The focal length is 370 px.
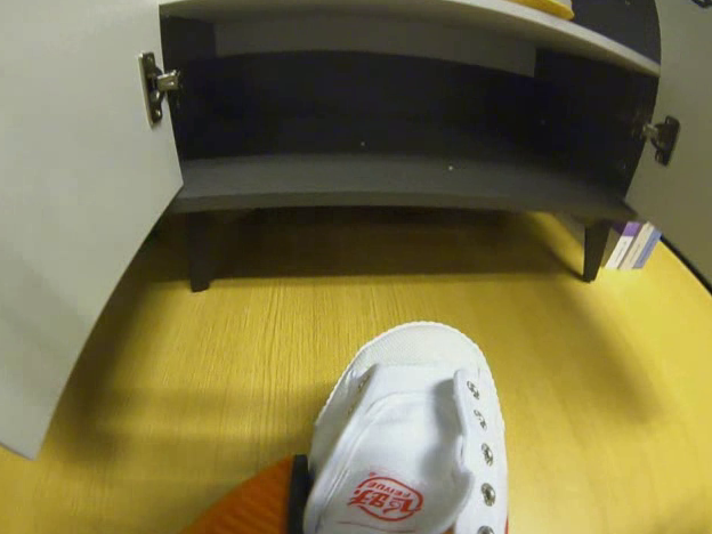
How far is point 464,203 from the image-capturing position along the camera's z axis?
0.942ft

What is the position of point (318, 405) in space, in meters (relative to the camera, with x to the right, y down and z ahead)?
(-0.026, 0.116, 0.250)

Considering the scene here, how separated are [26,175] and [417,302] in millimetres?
325

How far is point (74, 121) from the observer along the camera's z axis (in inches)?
4.66

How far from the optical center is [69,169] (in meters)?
0.12

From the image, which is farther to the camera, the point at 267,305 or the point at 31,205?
the point at 267,305

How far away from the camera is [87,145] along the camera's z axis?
0.13 metres

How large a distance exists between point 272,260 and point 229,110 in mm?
279

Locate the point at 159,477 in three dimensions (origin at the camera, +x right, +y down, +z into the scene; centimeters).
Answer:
(-13.2, 16.4, 18.4)

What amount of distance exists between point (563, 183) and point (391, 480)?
36.4 centimetres

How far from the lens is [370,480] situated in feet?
0.32

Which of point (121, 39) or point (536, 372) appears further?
point (536, 372)

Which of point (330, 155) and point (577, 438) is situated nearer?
point (577, 438)

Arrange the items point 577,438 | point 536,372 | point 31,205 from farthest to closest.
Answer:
point 536,372 > point 577,438 > point 31,205

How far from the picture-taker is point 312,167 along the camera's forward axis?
1.000ft

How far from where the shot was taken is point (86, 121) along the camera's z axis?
12.8cm

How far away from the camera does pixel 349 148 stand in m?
0.35

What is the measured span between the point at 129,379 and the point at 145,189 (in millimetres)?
178

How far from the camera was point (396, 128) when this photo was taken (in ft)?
1.40

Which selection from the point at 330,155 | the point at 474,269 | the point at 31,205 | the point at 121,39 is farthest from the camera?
the point at 474,269

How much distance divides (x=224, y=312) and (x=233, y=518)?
10.19 inches

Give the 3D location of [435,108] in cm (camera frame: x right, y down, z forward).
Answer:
(12.5, -27.1, 49.6)

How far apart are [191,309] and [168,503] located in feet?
0.67
